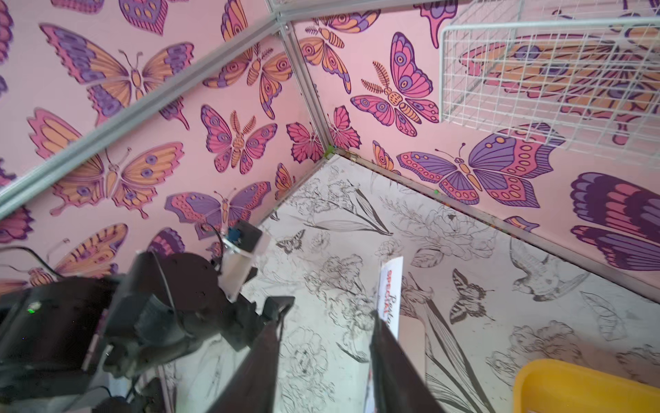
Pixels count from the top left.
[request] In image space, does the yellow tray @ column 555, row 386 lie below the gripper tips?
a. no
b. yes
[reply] b
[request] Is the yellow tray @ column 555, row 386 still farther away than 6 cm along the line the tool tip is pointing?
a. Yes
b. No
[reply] a
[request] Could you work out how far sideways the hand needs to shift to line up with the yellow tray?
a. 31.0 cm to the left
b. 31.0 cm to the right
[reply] b
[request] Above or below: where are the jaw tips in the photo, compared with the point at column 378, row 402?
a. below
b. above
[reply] b
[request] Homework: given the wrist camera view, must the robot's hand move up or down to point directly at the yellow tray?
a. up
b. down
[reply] b
